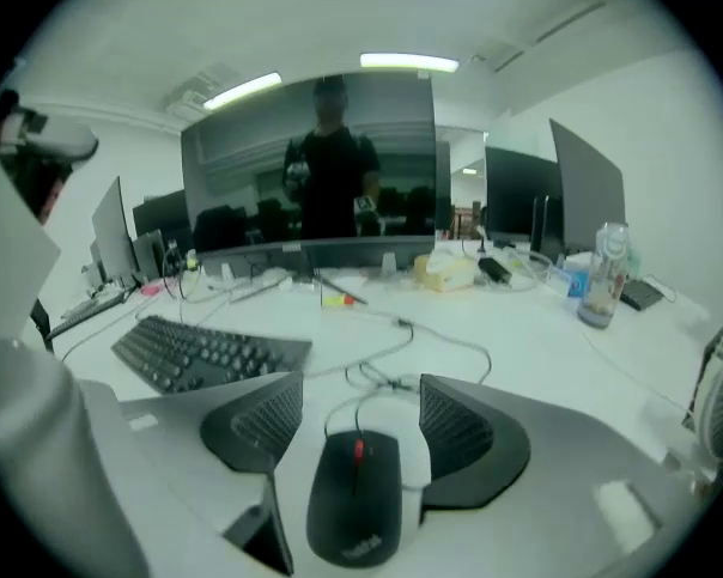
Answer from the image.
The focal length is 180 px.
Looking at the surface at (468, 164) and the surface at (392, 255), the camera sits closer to the surface at (392, 255).
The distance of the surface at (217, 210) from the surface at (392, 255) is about four hundred sixty-nine millimetres.
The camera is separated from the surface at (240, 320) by three hundred twenty millimetres.
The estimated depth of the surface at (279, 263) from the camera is four hundred ninety-two millimetres.
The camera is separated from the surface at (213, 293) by four hundred forty-nine millimetres.
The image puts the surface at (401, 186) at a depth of three hundred twenty-one millimetres.
